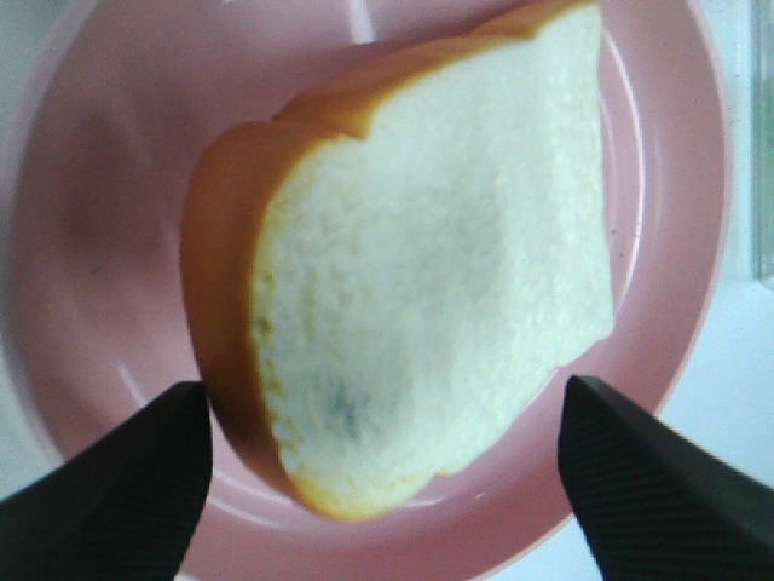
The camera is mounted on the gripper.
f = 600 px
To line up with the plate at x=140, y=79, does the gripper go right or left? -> Left
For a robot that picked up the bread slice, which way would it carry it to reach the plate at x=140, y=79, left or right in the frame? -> Left
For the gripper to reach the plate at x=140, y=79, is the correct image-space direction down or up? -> Up
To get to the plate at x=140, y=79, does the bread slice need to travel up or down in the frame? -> Up
